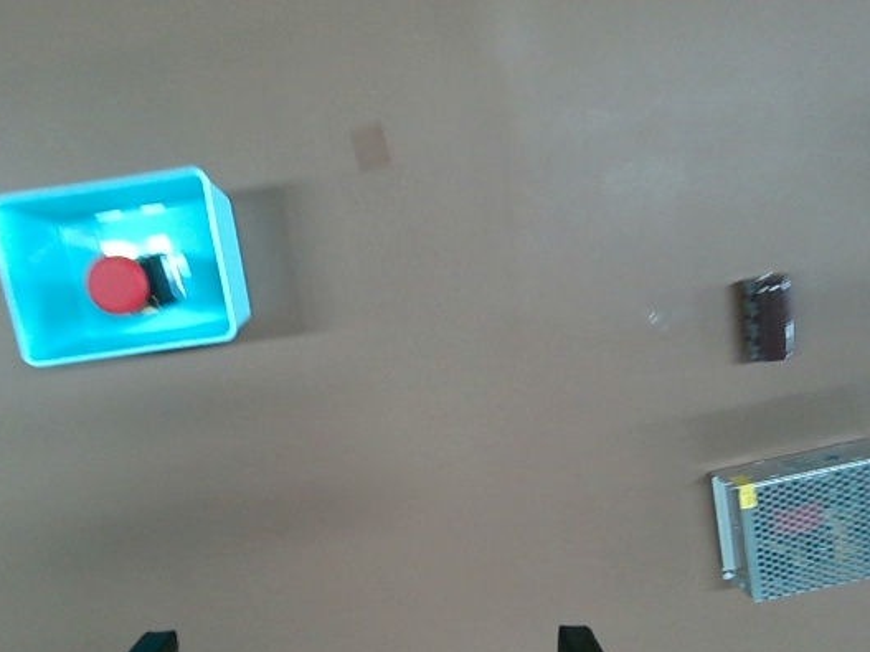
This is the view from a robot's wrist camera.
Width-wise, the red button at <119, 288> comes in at 3.9 centimeters.
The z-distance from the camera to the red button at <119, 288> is 40.4 centimeters.
